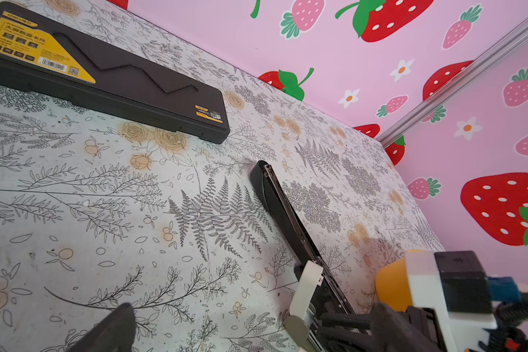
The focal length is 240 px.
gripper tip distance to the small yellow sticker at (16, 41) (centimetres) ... 30.7
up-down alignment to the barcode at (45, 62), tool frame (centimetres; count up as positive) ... 7.6
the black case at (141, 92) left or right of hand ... left
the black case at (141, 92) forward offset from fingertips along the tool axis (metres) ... 0.234
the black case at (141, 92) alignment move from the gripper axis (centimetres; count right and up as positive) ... [-13.0, 4.4]
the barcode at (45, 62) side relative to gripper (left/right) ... left
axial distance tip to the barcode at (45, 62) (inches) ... 7.6
